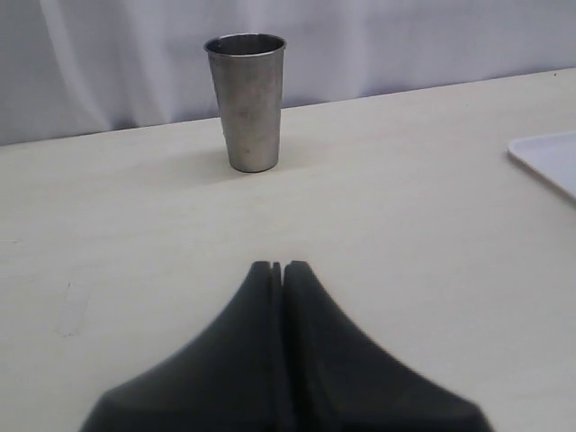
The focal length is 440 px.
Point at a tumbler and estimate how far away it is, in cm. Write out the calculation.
Pixel: (247, 101)
Opposite edges: (245, 34), (245, 172)
Span in the image = 172 - 34 = 138 px
True span ≈ 15.8 cm
Depth = focal length · true span / span in the image = 440 · 15.8 / 138 = 50.4 cm
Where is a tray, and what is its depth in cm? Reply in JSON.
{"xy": [551, 159], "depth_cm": 52.4}
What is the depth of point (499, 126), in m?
0.605
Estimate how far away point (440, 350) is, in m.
0.309
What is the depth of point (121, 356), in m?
0.317
